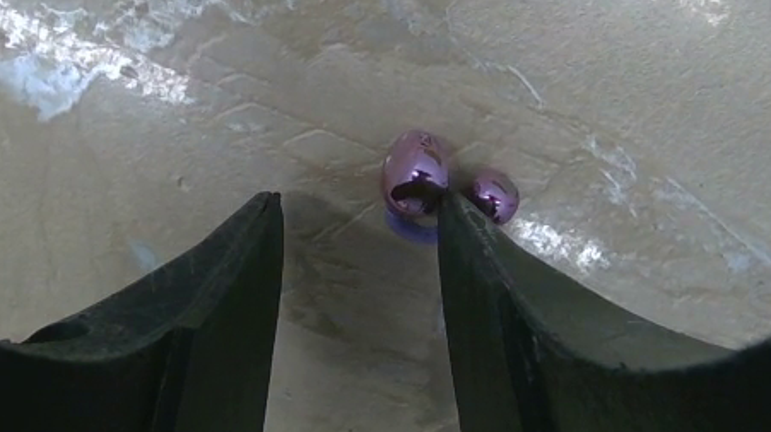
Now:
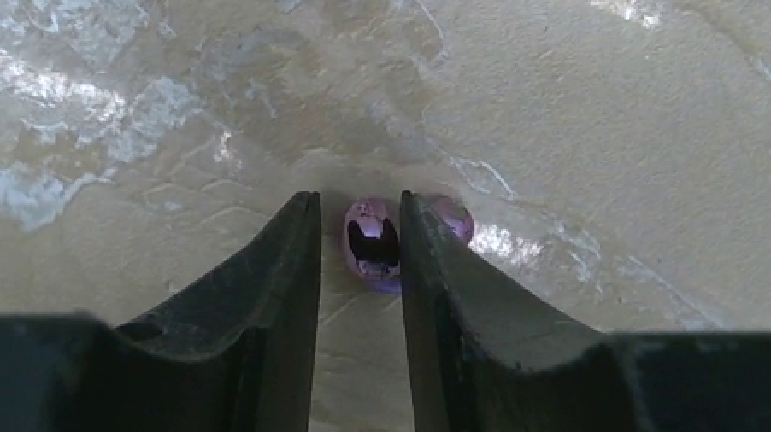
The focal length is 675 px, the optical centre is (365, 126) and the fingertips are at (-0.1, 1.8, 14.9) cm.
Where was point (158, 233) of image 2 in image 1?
[172, 127]
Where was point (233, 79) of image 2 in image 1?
out of view
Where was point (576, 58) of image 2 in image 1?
out of view
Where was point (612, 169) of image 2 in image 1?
[652, 81]
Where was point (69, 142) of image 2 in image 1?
[87, 29]
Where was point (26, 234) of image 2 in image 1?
[44, 123]
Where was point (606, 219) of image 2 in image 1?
[642, 135]
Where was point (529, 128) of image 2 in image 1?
[561, 31]
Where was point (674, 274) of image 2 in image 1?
[717, 201]
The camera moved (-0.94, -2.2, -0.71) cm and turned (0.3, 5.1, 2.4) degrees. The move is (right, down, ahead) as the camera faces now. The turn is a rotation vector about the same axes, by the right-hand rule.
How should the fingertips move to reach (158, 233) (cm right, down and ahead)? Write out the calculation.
Same point in image 1: (172, 127)
Lens distortion: small
With the camera's turn undone = (172, 127) rotated by (-0.3, -5.1, -2.4) degrees = (105, 140)
Shift in y = 140 − 233 = -93 px
Pixels from centre = 140 − 126 = 14 px
Depth = (focal length × move down − pixels from centre × move ahead) / shift = (675 × (-2.2) − 14 × (-0.71)) / (-93) = (-1485 − (-9.94)) / (-93) = -1475.06 / (-93) = 15.9 cm
Right of the camera = (x − centre x) × depth / focal length = (158 − 365) × 15.9 / 675 = -4.9 cm
Down from the camera = (y − centre y) × depth / focal length = (233 − 126) × 15.9 / 675 = 2.5 cm
From the fingertips = (right, down, depth) − fingertips = (-4.9, 2.5, 15.9) − (-0.1, 1.8, 14.9) = (-4.8, 0.7, 1.0) cm
Between the fingers? maybe
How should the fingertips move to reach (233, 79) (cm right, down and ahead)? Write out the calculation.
Same point in image 1: out of view, so can't triangulate
Depth by eye ≈ 15.1 cm
Right of the camera = (x − centre x) × depth / focal length = (233 − 365) × 15.1 / 675 = -3.0 cm
Down from the camera = (y − centre y) × depth / focal length = (79 − 126) × 15.1 / 675 = -1.1 cm
From the fingertips = (right, down, depth) − fingertips = (-3.0, -1.1, 15.1) − (-0.1, 1.8, 14.9) = (-2.9, -2.9, 0.2) cm
Between the fingers? no
